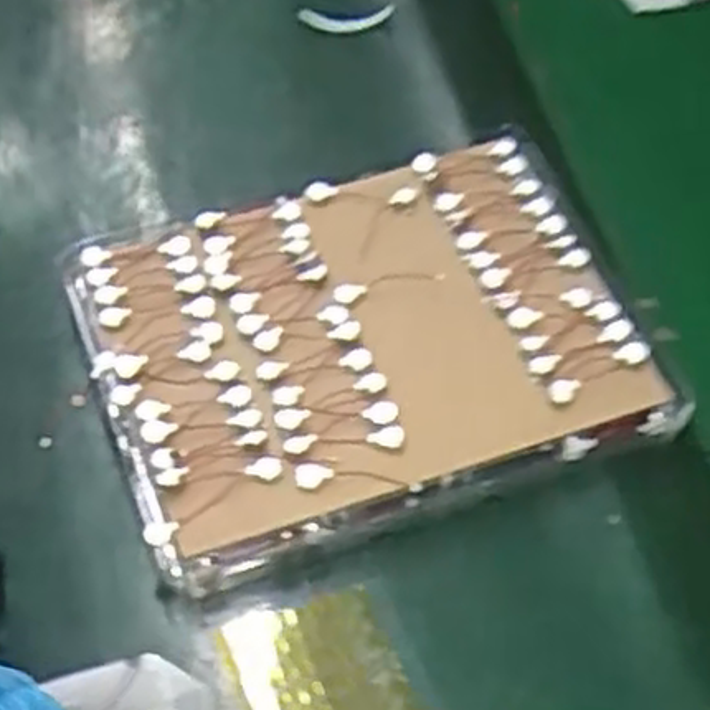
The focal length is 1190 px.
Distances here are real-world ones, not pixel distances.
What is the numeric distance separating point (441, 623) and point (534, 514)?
0.06m

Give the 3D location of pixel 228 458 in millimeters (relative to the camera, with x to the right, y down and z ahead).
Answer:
(-48, 40, 452)

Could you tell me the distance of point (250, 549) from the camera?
0.44m

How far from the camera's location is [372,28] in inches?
25.42

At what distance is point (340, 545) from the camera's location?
44.5 cm

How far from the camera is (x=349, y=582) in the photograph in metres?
0.45

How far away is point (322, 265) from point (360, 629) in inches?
6.22

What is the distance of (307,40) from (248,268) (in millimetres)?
190

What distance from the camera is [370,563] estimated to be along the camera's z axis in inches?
17.61

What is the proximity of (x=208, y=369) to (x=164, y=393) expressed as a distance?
22 mm

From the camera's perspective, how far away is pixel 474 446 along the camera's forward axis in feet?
1.50

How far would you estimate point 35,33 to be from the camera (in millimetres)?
609

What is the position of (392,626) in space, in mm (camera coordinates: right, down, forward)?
(14, 101, 436)

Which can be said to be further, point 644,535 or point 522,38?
point 522,38

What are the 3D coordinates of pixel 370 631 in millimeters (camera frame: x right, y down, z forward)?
(6, 103, 435)

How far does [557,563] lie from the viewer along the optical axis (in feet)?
1.48

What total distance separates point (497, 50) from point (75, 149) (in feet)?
0.76

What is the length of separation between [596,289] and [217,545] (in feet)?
0.64

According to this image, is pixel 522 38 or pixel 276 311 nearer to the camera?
pixel 276 311

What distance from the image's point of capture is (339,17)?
0.64 meters

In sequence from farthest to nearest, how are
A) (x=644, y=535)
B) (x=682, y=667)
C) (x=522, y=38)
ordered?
1. (x=522, y=38)
2. (x=644, y=535)
3. (x=682, y=667)

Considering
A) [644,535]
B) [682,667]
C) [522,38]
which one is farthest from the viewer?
[522,38]
